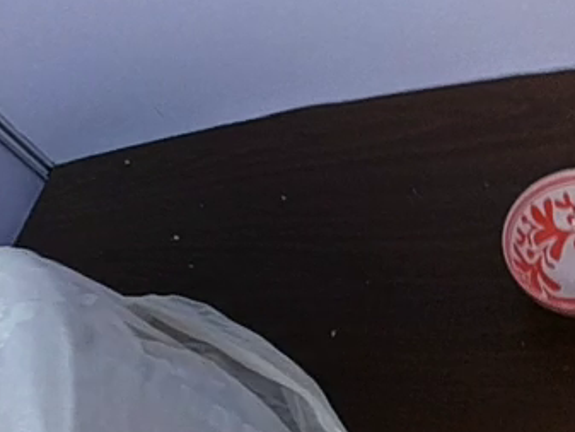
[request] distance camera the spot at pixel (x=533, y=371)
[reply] 37.8 cm, roughly.
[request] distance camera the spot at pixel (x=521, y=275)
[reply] 37.8 cm, roughly.
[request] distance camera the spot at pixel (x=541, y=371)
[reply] 37.5 cm, roughly.
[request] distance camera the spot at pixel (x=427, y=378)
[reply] 41.6 cm, roughly.
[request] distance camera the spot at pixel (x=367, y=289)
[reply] 49.2 cm, roughly.
